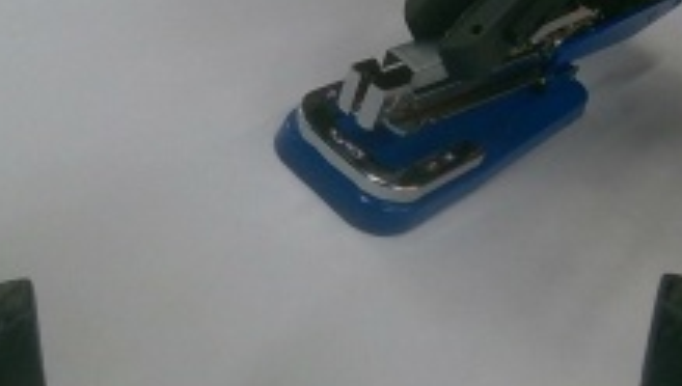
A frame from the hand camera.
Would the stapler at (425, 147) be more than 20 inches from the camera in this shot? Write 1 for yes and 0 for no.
0
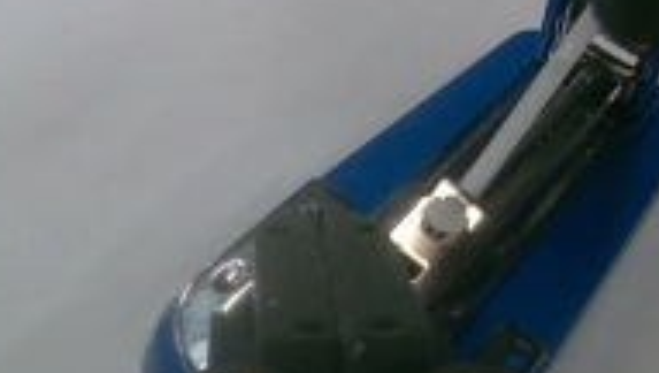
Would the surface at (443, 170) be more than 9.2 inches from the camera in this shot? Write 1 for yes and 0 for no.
0
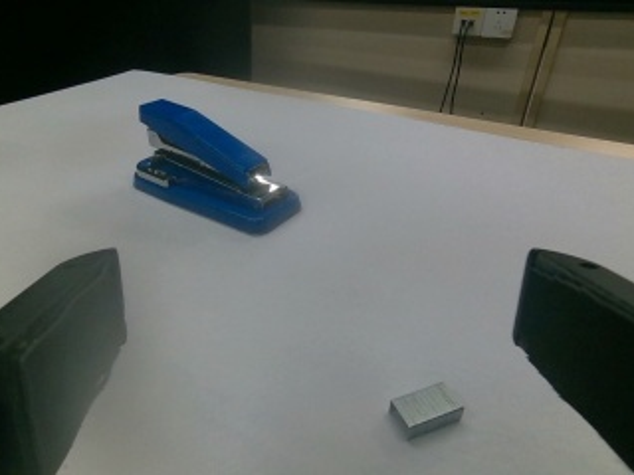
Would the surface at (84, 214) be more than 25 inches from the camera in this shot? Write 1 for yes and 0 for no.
0
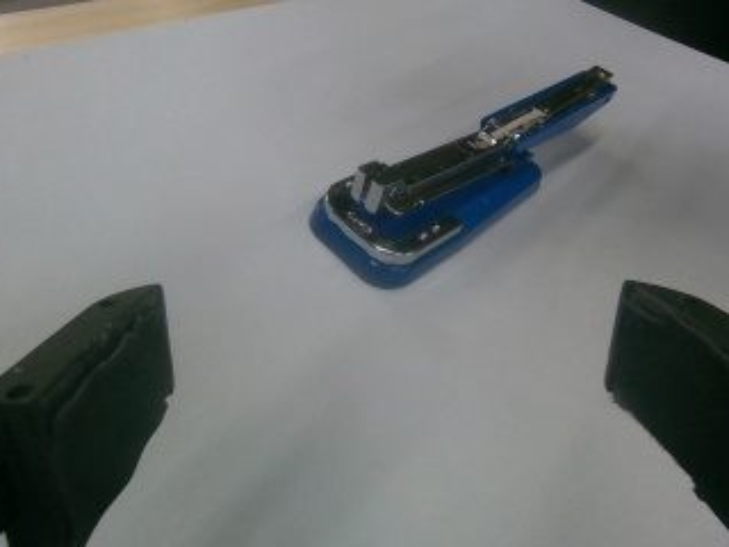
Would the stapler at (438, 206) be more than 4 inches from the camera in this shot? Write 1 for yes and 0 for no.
1
